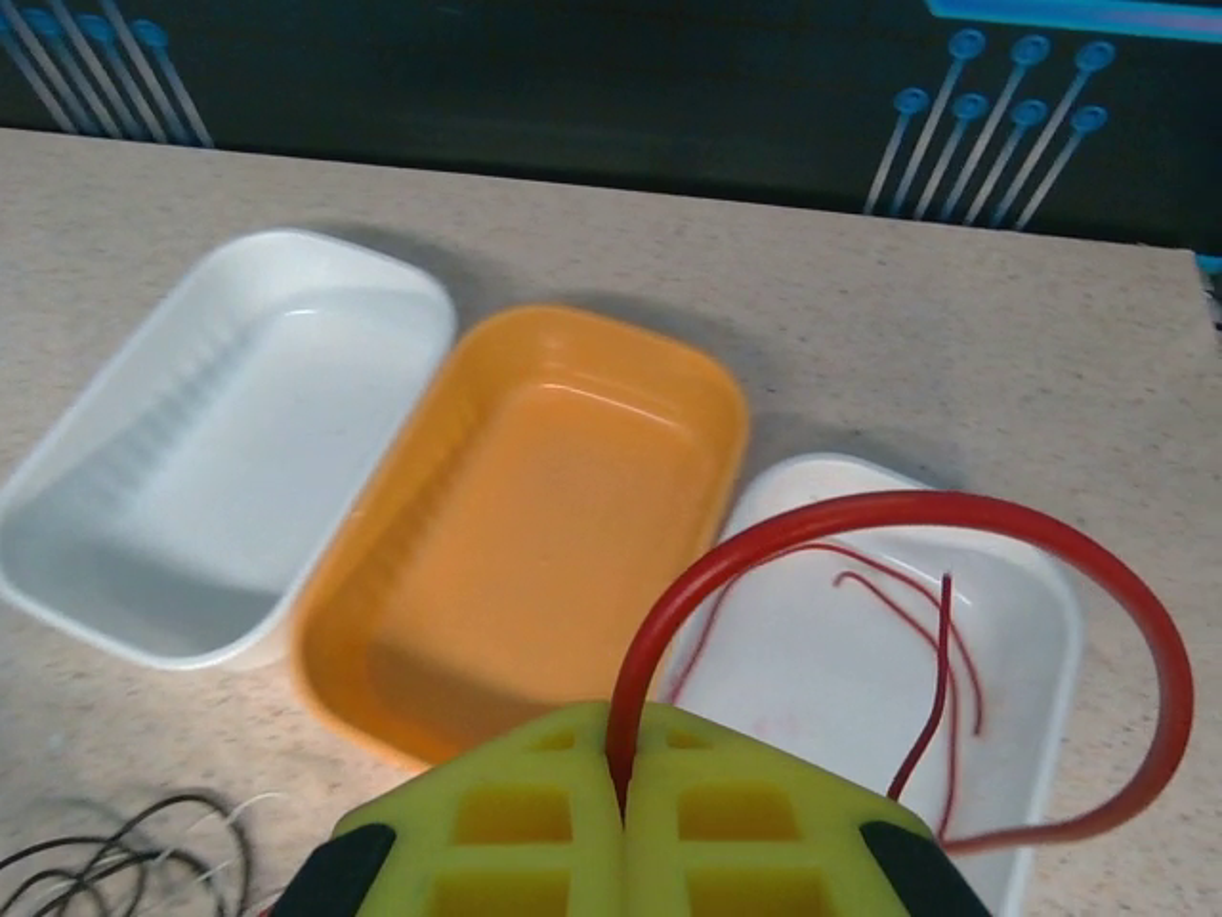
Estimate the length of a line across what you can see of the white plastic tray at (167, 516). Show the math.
Real size ≈ 25.1 cm
Edge pixels: (100, 647), (324, 237)
Size in pixels = sqrt((324 - 100)^2 + (647 - 237)^2) = 467 px
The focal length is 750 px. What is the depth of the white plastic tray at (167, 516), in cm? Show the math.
Distance = focal length * real size / size in pixels = 750 * 25.1 / 467 = 40.3 cm
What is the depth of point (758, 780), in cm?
7.1
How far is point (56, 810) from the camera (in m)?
0.36
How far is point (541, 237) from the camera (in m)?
0.53
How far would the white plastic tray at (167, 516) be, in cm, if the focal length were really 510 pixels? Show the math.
Distance = focal length * real size / size in pixels = 510 * 25.1 / 467 = 27.4 cm
